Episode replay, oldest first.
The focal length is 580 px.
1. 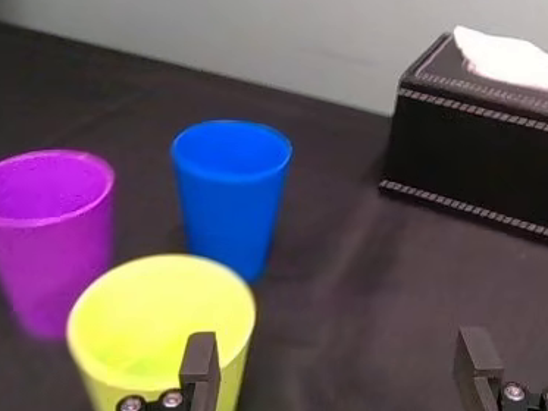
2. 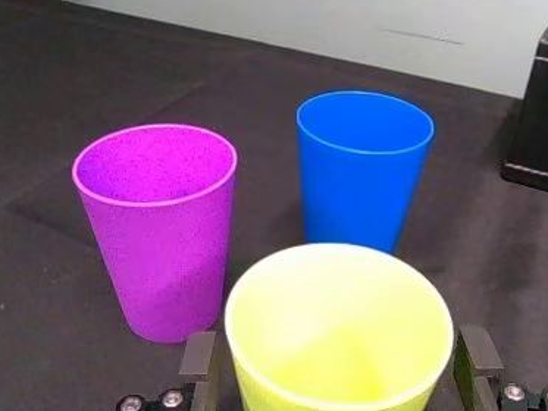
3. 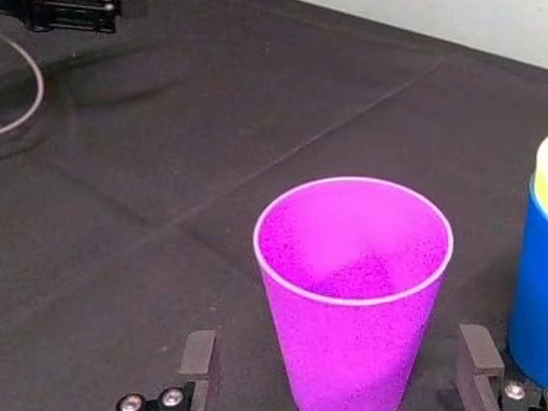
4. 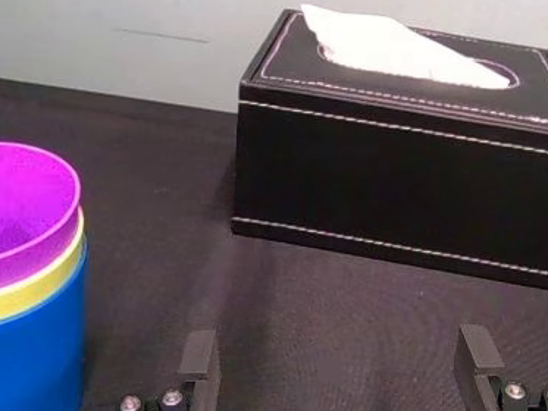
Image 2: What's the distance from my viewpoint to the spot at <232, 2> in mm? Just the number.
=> 900
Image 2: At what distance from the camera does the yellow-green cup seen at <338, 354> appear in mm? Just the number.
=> 199
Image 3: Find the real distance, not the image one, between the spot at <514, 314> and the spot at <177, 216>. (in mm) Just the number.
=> 188
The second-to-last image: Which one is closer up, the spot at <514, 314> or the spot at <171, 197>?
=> spot at <514, 314>
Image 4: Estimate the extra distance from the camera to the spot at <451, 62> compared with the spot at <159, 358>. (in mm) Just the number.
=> 45
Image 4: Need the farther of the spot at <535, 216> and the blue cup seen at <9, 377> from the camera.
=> spot at <535, 216>
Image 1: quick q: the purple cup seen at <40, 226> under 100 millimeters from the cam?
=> no
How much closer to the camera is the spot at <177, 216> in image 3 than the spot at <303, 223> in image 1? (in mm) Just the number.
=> 66
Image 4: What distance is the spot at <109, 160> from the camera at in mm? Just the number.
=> 390
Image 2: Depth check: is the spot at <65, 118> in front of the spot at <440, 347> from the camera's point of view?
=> no
